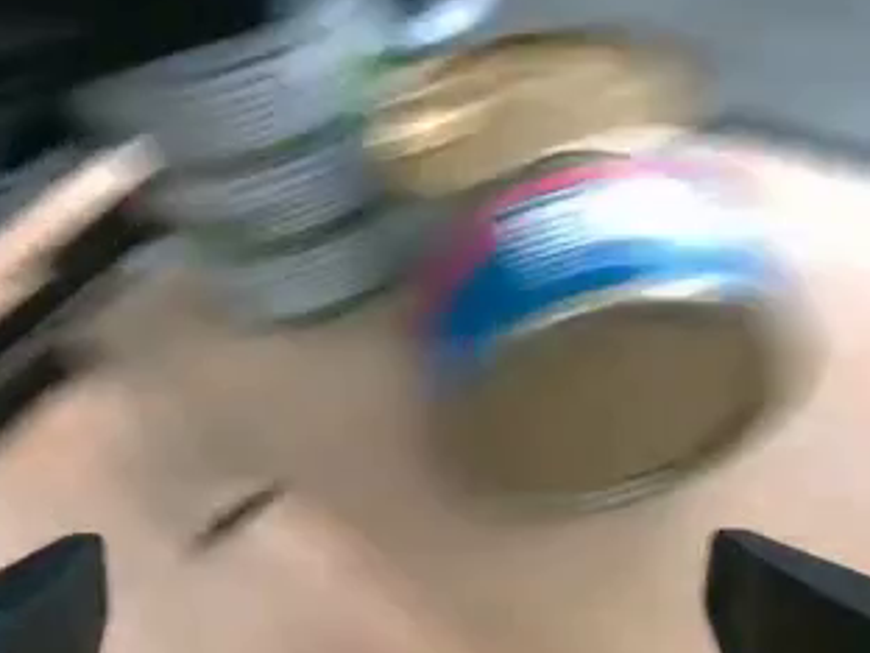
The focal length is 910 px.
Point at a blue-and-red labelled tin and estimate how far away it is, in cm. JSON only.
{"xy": [600, 286], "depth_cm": 19.7}
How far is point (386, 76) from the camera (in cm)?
25.7
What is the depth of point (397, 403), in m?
0.468
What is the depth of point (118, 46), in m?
0.167
